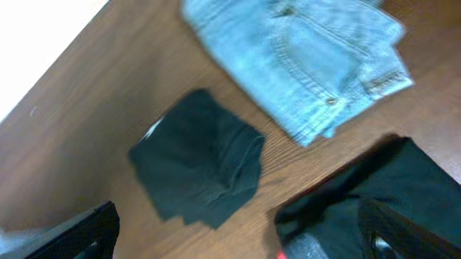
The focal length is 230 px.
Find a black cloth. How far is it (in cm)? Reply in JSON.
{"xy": [397, 178], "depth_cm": 23.0}
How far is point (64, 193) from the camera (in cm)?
39.7
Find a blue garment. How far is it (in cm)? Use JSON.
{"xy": [305, 51], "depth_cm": 25.3}
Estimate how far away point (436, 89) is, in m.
0.244
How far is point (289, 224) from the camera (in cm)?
25.6
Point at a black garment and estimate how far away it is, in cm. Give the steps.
Pixel: (196, 159)
Endpoints: (157, 208), (243, 122)
Size in the image = sqrt((243 - 157)**2 + (208 - 122)**2) = 122 px
Real size ~ 15.6 cm
Distance = focal length * real size / size in the image = 230 * 15.6 / 122 = 29.4 cm
